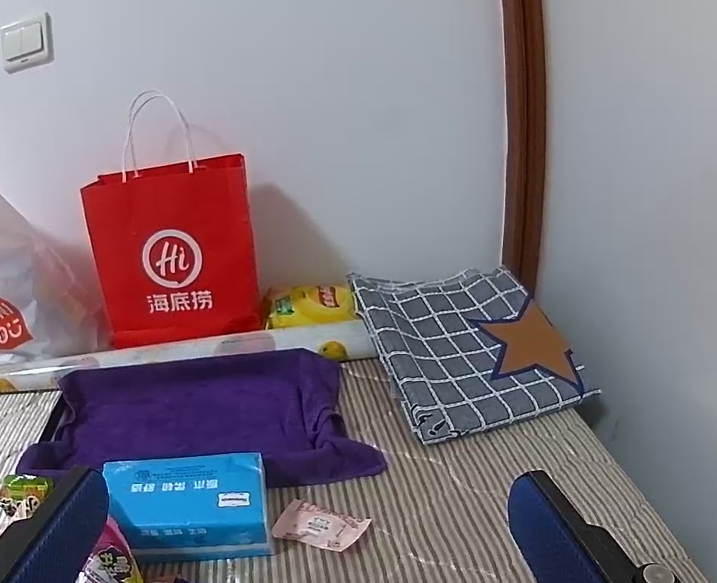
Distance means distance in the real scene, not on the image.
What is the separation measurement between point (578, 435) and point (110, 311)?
2.127 feet

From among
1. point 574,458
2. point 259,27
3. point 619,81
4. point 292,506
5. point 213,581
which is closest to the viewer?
point 213,581

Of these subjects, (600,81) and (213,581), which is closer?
(213,581)

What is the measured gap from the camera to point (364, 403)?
571 millimetres

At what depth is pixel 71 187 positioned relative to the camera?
642 mm

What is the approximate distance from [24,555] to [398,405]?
0.525 metres

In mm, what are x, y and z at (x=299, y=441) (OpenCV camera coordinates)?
(-61, 159, 483)

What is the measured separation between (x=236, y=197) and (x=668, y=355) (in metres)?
0.583

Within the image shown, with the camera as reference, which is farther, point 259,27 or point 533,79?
point 533,79

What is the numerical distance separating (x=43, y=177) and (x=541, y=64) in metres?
0.828

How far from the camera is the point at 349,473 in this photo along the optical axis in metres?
0.450

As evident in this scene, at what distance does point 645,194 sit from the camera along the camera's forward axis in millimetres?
517

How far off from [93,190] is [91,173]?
0.443ft

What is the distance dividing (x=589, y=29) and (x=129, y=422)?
0.821 metres

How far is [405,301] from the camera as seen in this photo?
0.695m

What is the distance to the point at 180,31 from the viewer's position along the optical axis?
0.601 meters

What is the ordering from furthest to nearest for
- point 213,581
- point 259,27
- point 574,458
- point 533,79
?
point 533,79
point 259,27
point 574,458
point 213,581

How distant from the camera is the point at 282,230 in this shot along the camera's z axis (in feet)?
2.478

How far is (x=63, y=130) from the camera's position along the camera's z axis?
1.987ft

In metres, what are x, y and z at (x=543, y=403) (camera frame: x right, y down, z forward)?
(0.225, 0.130, 0.530)

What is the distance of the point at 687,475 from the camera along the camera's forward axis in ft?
1.463

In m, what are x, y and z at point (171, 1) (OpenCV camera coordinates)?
(-0.265, -0.448, 0.578)

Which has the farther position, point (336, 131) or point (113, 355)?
point (336, 131)
